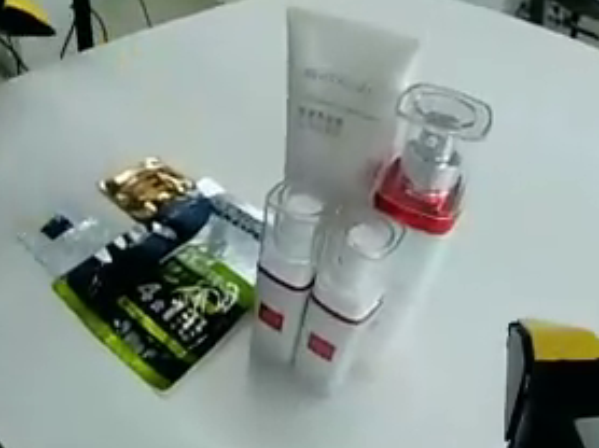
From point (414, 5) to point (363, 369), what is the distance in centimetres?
85.3

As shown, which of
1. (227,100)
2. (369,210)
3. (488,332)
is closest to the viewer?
(369,210)

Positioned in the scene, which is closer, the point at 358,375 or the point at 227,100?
the point at 358,375

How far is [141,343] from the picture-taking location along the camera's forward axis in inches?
10.19

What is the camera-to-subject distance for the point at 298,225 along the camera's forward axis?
190mm

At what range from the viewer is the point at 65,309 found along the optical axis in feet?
0.878

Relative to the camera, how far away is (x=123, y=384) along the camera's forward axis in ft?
0.782

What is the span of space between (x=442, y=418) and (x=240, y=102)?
38.3cm

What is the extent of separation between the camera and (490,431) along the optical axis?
0.237m

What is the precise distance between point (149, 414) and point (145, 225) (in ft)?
0.504

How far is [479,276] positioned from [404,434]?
0.468 ft

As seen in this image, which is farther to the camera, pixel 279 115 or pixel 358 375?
pixel 279 115

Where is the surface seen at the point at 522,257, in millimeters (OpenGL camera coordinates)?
(184, -35, -346)

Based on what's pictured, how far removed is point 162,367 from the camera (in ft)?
0.821

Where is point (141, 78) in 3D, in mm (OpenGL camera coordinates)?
(-192, 174, -509)

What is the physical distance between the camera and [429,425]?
0.790 feet

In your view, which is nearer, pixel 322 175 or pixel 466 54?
pixel 322 175

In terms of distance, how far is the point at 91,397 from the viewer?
22.8cm

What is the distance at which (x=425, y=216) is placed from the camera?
7.27 inches

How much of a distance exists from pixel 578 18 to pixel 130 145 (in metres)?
3.254

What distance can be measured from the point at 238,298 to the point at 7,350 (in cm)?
15.3

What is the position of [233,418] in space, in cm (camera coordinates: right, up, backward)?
(-3.3, -10.9, -23.5)

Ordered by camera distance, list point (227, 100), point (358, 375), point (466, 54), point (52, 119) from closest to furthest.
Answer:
point (358, 375) → point (52, 119) → point (227, 100) → point (466, 54)
